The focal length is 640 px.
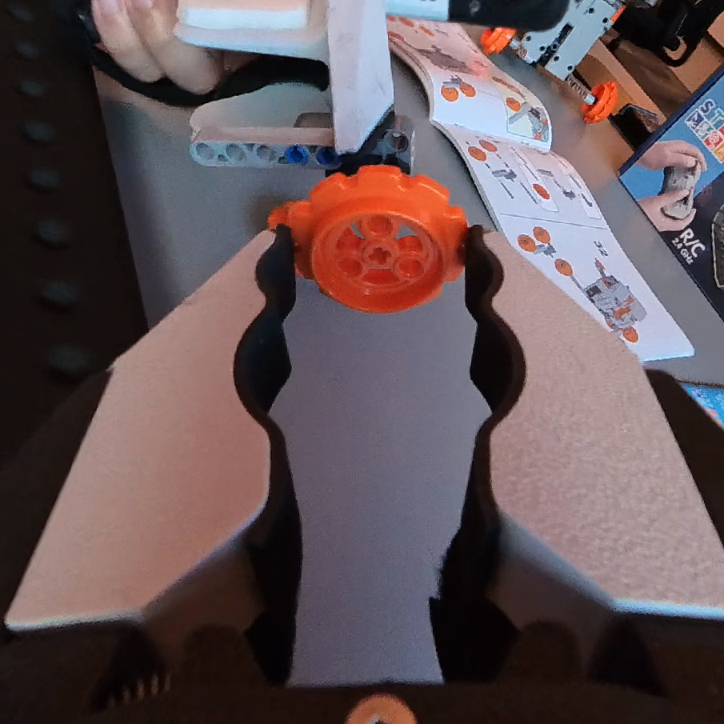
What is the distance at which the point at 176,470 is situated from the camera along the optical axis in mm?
81

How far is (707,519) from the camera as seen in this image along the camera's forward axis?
72 millimetres

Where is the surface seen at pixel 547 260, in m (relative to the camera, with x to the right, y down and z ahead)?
(0.109, -0.062, 0.365)

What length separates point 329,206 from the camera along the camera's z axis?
13.0cm

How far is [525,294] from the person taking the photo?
0.351 ft

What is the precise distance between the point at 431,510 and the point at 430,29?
0.409m

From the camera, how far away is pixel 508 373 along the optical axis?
0.097 metres

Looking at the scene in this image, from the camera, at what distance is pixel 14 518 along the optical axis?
77mm

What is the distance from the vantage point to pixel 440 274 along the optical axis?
0.461 feet

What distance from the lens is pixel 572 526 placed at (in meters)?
0.072

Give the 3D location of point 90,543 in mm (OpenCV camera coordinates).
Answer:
(-29, 19, 74)

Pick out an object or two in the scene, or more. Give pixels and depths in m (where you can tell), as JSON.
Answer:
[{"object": "small built model", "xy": [579, 11]}, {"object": "orange toothed wheel", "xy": [378, 257], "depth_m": 0.139}, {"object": "grey table", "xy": [205, 210], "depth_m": 0.249}, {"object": "open instruction booklet", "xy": [529, 186], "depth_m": 0.399}, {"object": "beam", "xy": [280, 148], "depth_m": 0.157}]
